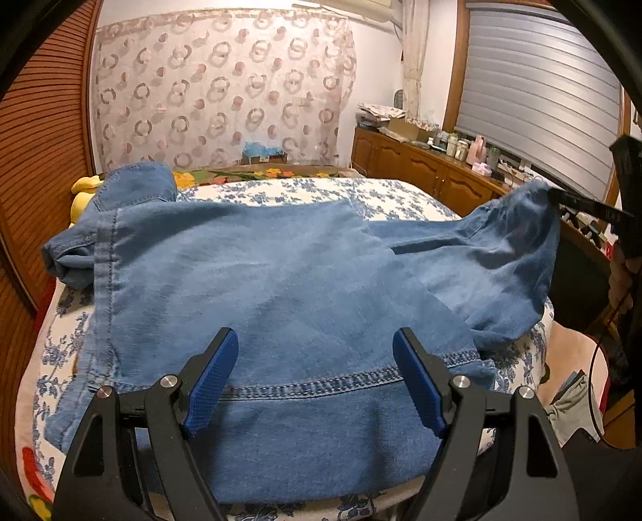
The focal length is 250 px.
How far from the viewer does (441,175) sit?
1366 mm

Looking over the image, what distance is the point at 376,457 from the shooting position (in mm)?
103

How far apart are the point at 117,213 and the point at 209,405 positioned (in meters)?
0.17

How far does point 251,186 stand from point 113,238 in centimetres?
29.7

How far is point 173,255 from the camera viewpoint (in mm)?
186

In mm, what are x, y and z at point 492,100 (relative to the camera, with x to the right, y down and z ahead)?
(1268, -1233, 1138)

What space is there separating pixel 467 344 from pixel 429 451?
88mm

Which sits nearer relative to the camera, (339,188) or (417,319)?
(417,319)

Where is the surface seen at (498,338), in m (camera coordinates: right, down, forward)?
(0.163, 0.059, 0.175)

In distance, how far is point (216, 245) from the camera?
0.693 feet

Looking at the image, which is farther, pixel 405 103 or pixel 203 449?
pixel 405 103

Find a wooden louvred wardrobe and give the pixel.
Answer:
[40,160]

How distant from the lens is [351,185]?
0.47 meters

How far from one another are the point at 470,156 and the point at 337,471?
6.149ft

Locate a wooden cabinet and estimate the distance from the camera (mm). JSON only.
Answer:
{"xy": [421, 164], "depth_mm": 1491}

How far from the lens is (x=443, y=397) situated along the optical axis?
0.218 ft

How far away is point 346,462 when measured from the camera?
0.10m

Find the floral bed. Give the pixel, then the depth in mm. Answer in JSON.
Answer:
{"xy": [321, 192], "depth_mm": 427}

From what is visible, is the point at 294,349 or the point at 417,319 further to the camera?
the point at 417,319

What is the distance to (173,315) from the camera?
0.513 ft
